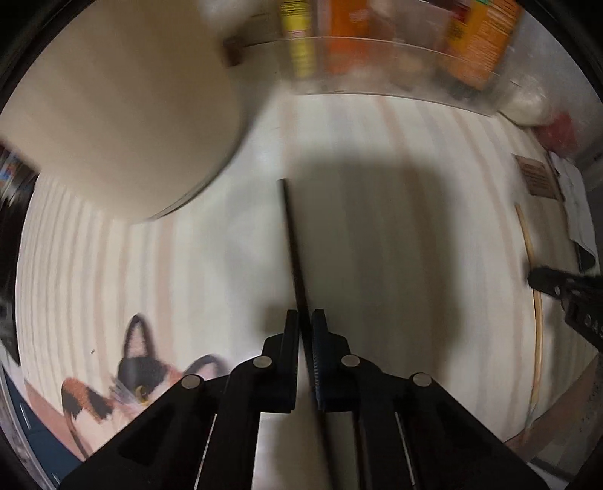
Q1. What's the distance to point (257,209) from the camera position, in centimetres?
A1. 14.6 centimetres

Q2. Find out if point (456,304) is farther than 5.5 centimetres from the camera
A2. yes

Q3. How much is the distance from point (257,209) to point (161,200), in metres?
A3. 0.073 metres

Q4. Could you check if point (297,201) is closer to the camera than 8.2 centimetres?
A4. no

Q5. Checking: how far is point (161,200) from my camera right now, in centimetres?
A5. 13.8 centimetres

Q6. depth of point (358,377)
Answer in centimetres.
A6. 6.9 centimetres

